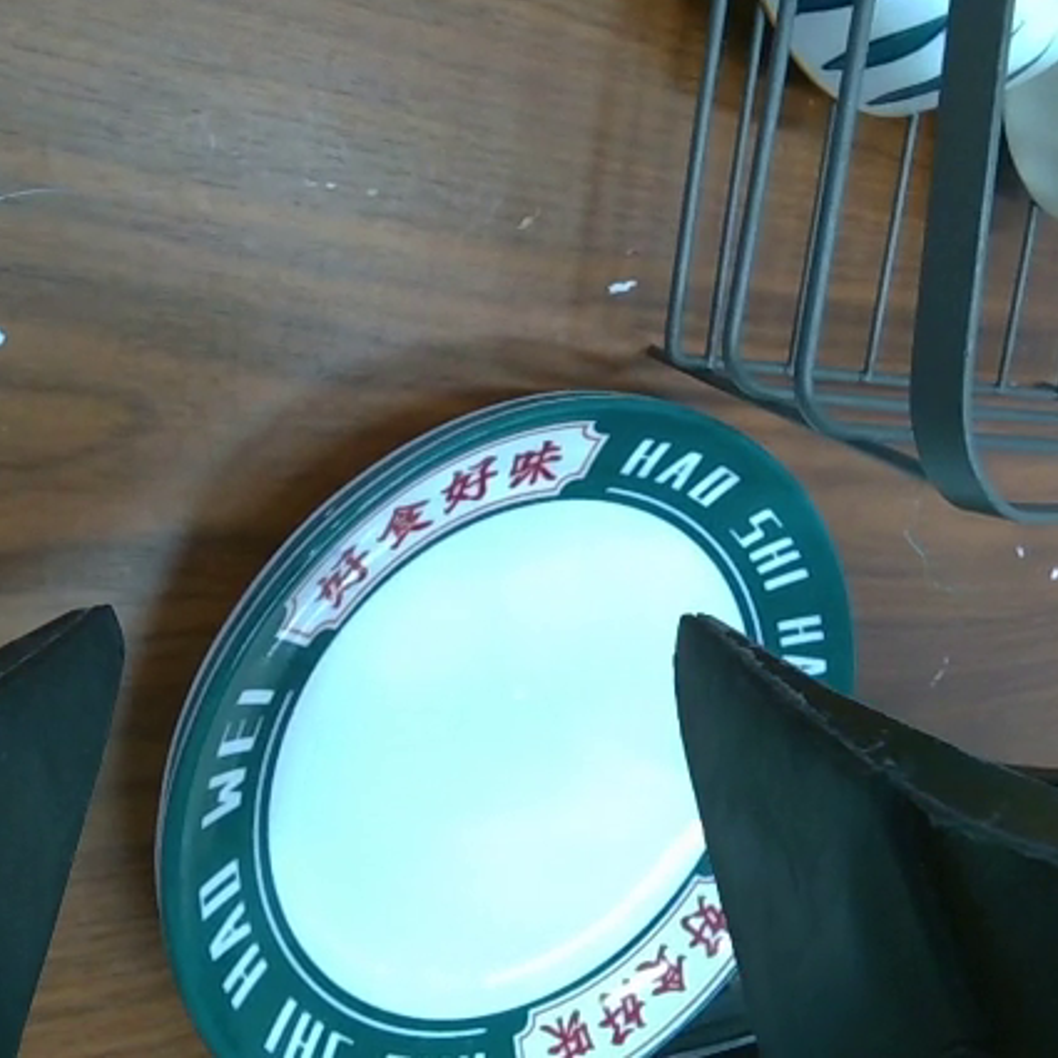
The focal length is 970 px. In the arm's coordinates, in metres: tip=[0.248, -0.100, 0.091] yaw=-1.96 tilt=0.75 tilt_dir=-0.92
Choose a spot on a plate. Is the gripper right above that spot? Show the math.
Plate: pixel (434, 852)
Going straight down, the gripper lands at: (250, 505)
Offset right in the picture ~ 0.043 m
Offset up in the picture ~ -0.096 m
Picture right, in the arm's axes = (cos(yaw), sin(yaw)) = (cos(-1.96), sin(-1.96)) = (-0.379, -0.925)
Picture up, in the arm's axes = (-sin(yaw), cos(yaw)) = (0.925, -0.379)
Move = offset right * picture right + offset up * picture up = 0.043 * (-0.379, -0.925) + (-0.096) * (0.925, -0.379) = (-0.105, -0.003) m
New position = tip + move = (0.248, -0.100) + (-0.105, -0.003) = (0.143, -0.103) m
Distance to move = sqrt((-0.105)**2 + (-0.003)**2) = 0.105 m
Lined up (within 0.02 m)? 0.105 >= 0.02, so no
